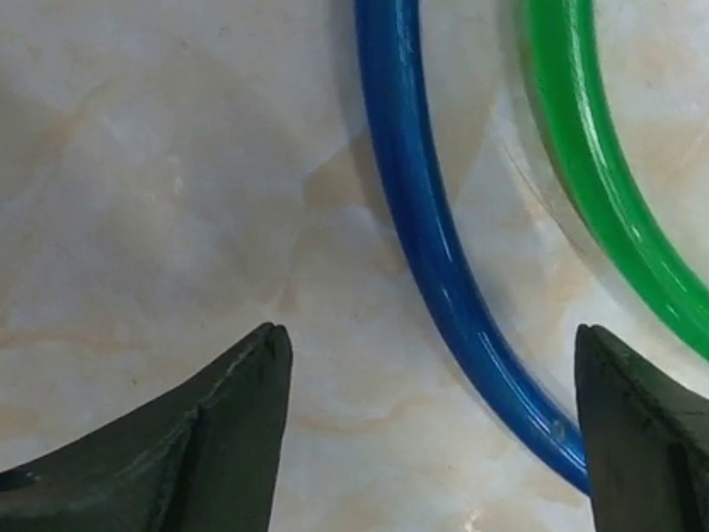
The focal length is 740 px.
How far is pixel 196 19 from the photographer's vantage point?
0.136 meters

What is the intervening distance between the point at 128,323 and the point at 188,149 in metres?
0.042

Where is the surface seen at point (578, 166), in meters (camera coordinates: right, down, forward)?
(0.045, -0.020, 0.142)

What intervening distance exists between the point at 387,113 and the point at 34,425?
107 mm

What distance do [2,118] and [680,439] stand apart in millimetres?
128

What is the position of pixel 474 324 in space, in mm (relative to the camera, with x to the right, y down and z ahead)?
(27, 13, 161)

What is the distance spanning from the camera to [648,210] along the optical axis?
0.148 meters

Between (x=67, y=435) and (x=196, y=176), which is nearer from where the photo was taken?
(x=196, y=176)

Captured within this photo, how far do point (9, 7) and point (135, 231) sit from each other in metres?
0.046

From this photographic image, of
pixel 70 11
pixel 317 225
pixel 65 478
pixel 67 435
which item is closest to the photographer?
pixel 65 478

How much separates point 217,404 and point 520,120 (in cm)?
8.3

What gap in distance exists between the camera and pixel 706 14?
0.138 metres

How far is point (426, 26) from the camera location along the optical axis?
0.450 ft

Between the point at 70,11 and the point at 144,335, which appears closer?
the point at 70,11

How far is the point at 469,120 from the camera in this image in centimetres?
14.6

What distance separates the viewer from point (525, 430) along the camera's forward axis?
0.175m

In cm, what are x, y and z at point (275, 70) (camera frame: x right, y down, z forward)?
(-1.4, -3.7, 14.0)

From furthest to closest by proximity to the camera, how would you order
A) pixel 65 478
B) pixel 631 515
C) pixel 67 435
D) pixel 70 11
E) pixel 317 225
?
pixel 67 435 → pixel 317 225 → pixel 70 11 → pixel 631 515 → pixel 65 478

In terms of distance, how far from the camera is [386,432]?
7.08 inches

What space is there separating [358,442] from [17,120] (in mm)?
102

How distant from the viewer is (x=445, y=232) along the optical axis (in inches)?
5.95

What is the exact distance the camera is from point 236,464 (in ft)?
0.363
